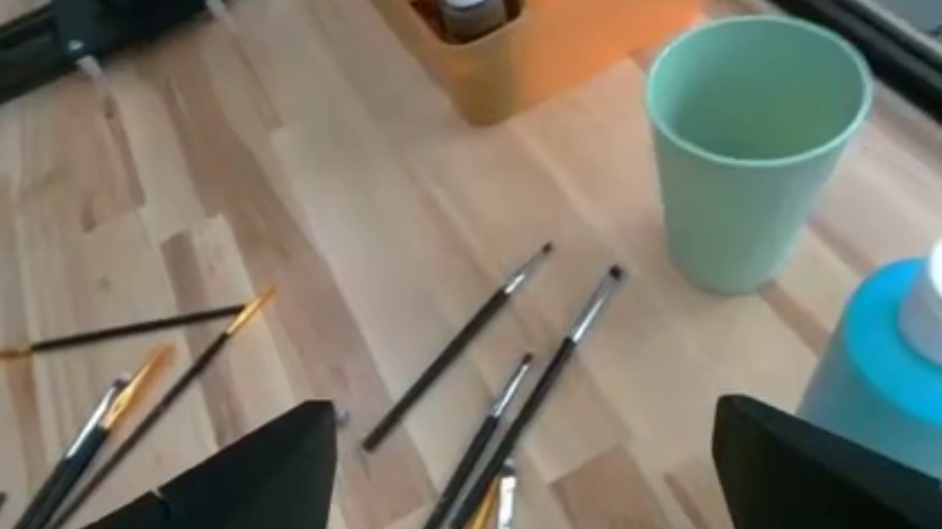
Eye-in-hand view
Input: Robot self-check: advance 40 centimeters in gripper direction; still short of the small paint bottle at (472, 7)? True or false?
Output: false
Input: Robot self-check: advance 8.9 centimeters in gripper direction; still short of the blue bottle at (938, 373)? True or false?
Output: false
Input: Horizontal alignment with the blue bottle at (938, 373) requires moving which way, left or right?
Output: right
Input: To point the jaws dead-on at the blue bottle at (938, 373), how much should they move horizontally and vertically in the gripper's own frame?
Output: right 10.3 centimeters, then down 2.2 centimeters
